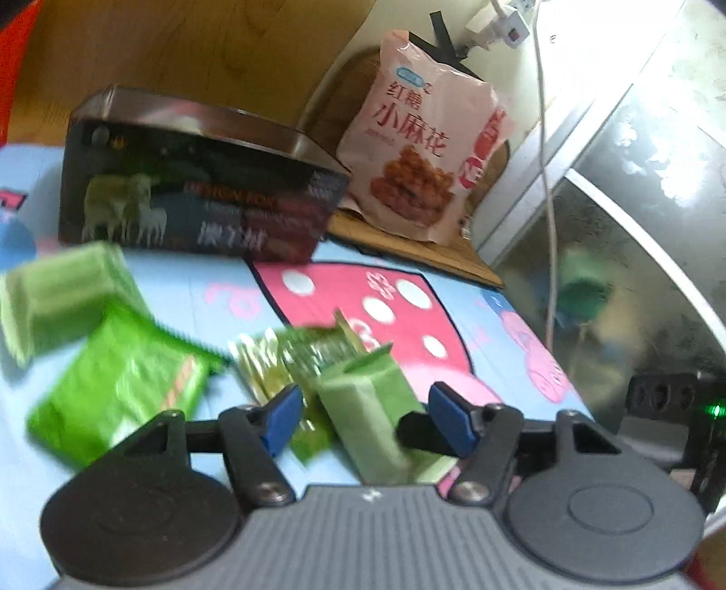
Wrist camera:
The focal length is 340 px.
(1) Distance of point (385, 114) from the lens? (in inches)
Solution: Maybe 12.8 inches.
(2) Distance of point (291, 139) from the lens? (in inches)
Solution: Maybe 11.5 inches.
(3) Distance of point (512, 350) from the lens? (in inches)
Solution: Maybe 14.1 inches.
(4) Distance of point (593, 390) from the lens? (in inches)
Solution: Maybe 19.4 inches.
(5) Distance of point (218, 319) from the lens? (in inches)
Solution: Maybe 7.1 inches.
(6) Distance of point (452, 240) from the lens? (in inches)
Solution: Maybe 21.1 inches.
